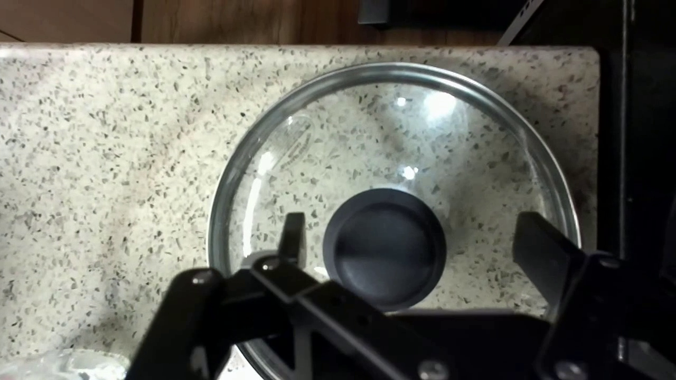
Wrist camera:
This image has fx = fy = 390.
The dark knob near (385, 248) has a depth from the camera of 6.2 inches.
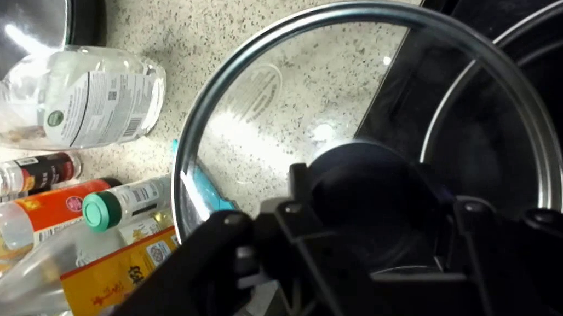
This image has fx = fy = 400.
The point at (209, 222) has a depth from the camera of 4.7 inches.
